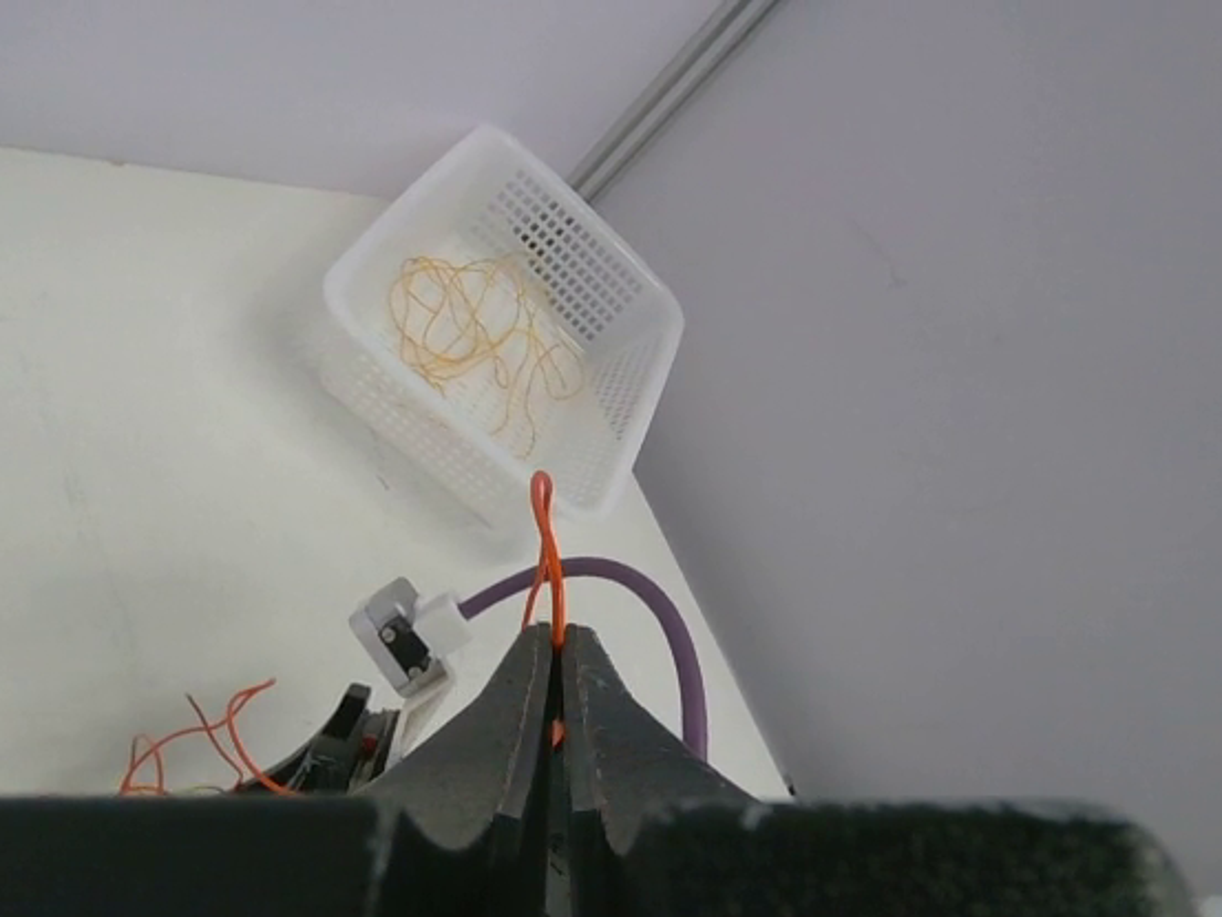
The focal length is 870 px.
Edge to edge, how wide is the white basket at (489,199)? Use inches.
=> around 10.6 in
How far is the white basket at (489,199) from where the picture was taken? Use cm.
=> around 83.3 cm
